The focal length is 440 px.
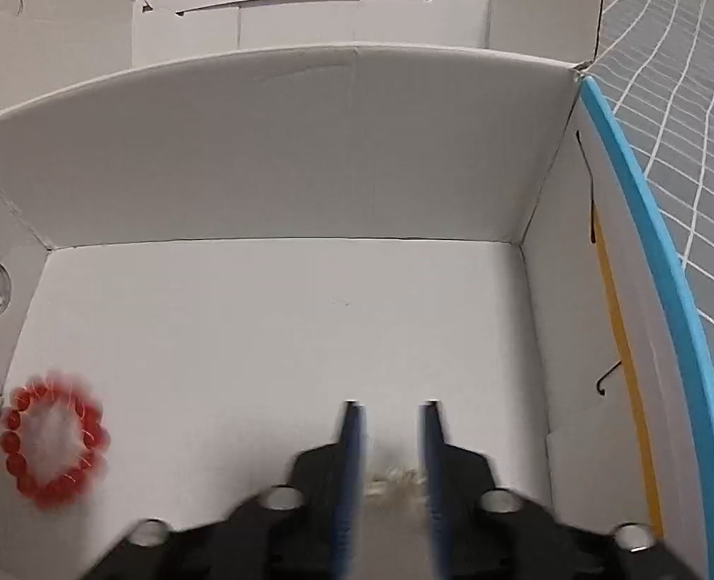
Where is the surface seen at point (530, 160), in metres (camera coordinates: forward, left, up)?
(0.192, -0.082, 0.063)

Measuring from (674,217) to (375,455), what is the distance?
0.274m

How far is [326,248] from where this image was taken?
251 mm

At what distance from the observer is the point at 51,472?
0.187m

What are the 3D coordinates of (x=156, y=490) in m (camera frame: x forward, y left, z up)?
(0.185, 0.103, -0.098)

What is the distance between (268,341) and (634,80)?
0.476m

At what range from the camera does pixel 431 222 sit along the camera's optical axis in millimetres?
238

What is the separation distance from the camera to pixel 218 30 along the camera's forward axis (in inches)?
13.56

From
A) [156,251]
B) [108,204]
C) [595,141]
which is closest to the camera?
[595,141]

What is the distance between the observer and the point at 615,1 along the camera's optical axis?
517 mm

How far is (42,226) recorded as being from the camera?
245 mm

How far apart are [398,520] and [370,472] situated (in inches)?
1.00

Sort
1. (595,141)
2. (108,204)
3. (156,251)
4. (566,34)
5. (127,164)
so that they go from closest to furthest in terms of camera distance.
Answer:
(595,141) < (566,34) < (127,164) < (108,204) < (156,251)

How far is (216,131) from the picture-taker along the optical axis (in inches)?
7.46

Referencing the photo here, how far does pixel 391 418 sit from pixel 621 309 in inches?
4.59

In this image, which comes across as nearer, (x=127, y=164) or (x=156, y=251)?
(x=127, y=164)

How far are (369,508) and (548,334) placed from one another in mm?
119

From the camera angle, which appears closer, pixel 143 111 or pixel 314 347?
pixel 143 111

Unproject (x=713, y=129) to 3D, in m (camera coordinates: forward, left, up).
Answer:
(0.339, -0.389, 0.187)

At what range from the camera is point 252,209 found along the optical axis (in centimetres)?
23.6

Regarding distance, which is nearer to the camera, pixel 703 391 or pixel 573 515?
pixel 703 391

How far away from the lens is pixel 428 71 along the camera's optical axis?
0.159m

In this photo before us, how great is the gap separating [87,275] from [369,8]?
31.7cm
